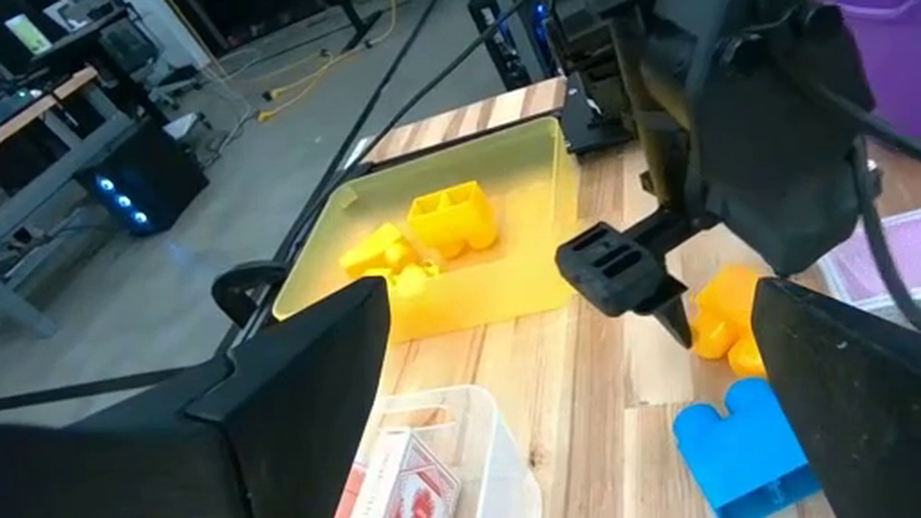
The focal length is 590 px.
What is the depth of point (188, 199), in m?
3.480
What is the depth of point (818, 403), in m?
0.087
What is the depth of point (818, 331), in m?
0.086
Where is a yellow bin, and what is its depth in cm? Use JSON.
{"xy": [502, 284], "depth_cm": 43.7}
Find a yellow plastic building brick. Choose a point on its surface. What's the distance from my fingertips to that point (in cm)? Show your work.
Where the fingertips would meet: pixel (578, 308), depth ≈ 11.0 cm
Yellow plastic building brick: pixel (450, 215), depth ≈ 51.8 cm
Forward = object depth − fingertip depth = 51.8 − 11.0 = 40.8 cm
Right of the fingertips ≈ -7.5 cm
Down from the fingertips ≈ -1.1 cm
Total distance = √(forward² + right² + down²) = √(40.8² + (-7.5)² + (-1.1)²) = 41.5 cm
